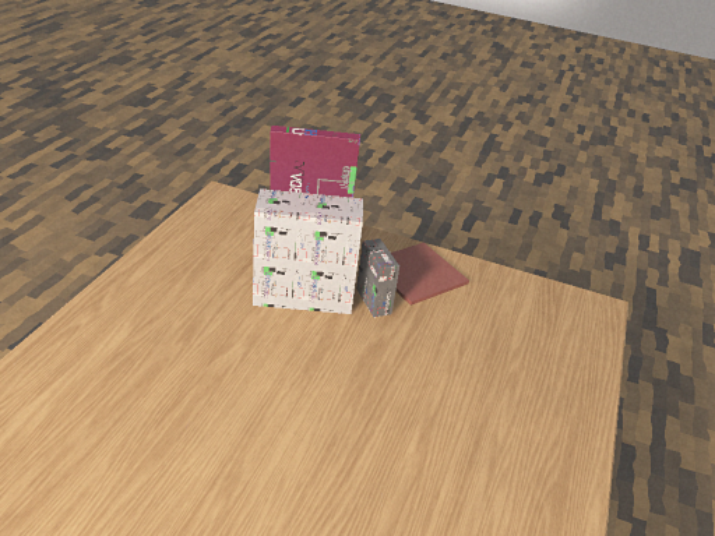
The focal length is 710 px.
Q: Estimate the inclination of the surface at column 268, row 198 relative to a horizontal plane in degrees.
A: ~0°
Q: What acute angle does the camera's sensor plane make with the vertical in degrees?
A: ~36°
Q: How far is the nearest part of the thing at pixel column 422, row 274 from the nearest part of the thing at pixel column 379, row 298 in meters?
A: ~0.020 m
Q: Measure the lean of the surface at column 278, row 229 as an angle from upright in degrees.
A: ~0°
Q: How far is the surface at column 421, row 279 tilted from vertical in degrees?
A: ~90°
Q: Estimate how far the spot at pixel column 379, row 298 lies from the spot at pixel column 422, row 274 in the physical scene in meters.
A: ~0.111 m
